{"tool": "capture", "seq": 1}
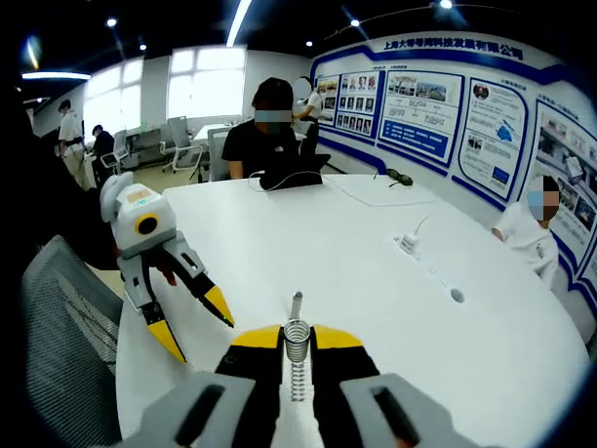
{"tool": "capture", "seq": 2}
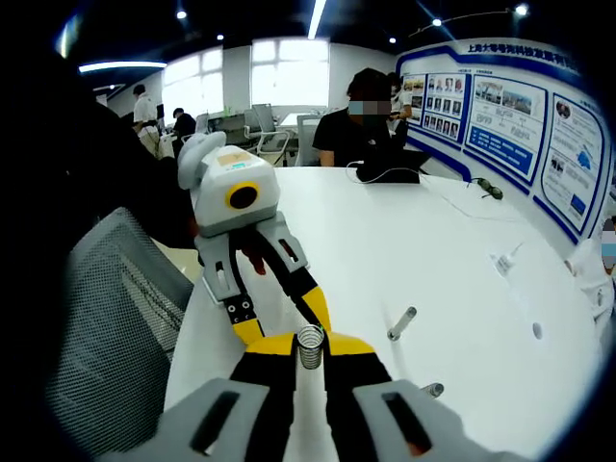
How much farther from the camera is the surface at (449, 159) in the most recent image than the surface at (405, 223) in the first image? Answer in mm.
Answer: 1756 mm
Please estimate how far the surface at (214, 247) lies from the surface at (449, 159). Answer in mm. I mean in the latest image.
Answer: 3242 mm
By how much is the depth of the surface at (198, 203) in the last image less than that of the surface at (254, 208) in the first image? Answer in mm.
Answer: 406 mm
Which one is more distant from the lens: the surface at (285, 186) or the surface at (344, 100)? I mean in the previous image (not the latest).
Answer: the surface at (344, 100)
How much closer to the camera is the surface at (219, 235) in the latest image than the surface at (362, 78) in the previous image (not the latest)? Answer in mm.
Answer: 2370 mm
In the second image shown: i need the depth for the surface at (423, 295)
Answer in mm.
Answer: 261 mm
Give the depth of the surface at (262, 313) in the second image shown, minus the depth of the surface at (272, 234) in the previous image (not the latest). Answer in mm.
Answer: -202 mm
